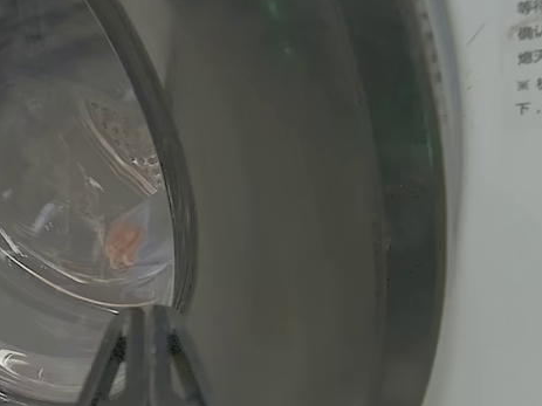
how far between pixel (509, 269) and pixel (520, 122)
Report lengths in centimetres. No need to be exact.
roughly 4 centimetres
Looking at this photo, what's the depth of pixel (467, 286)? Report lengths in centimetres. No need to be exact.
roughly 18 centimetres
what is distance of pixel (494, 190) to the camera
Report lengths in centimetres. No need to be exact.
roughly 16 centimetres
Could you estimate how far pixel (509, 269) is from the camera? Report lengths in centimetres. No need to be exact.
roughly 17 centimetres
